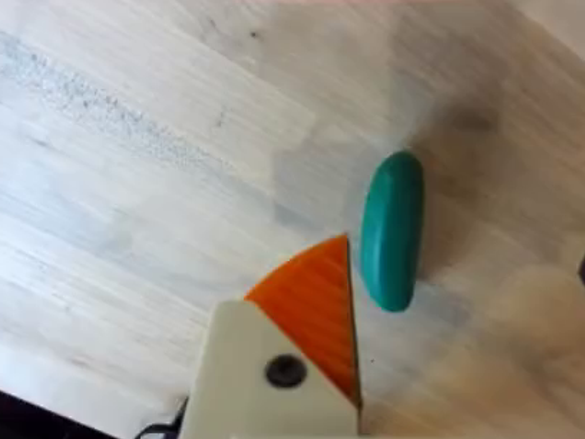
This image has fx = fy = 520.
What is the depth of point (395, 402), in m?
0.340
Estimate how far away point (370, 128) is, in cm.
27.1
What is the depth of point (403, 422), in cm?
34.7
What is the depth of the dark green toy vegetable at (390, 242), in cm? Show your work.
Real span ≈ 8.2 cm
Endpoints: (384, 307), (399, 153)
Span in the image = √((399 − 384)² + (307 − 153)²) = 155 px
Depth = focal length × real span / span in the image = 520 × 8.2 / 155 = 27.5 cm
